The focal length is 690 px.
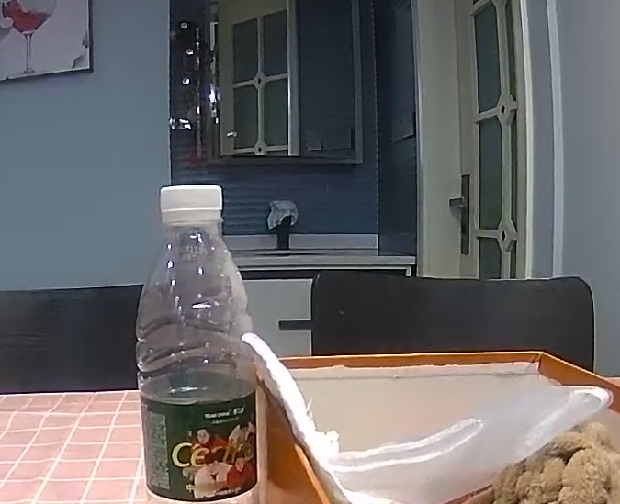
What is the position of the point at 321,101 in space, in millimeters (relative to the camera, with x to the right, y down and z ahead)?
(50, -582, 2621)

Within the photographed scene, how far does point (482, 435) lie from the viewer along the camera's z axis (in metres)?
0.27

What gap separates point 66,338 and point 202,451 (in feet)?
1.82

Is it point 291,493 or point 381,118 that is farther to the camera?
point 381,118

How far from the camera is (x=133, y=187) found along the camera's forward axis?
78.98 inches

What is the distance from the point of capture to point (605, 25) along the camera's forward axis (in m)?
1.12

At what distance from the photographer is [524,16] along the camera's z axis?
137.6 cm

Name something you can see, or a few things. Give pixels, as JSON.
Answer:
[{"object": "water bottle", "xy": [199, 413]}]

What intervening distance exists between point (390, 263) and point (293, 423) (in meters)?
1.98

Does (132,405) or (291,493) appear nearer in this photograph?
(291,493)

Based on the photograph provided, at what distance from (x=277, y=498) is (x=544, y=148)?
3.992 ft

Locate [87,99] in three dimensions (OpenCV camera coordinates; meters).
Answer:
(-0.646, -0.477, 1.969)

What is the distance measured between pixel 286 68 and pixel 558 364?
2.29 m

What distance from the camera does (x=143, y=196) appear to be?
2.01 metres

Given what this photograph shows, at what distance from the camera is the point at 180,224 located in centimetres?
33.6

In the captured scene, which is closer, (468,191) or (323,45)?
(468,191)

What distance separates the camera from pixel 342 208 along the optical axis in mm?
2664

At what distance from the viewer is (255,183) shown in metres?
2.60
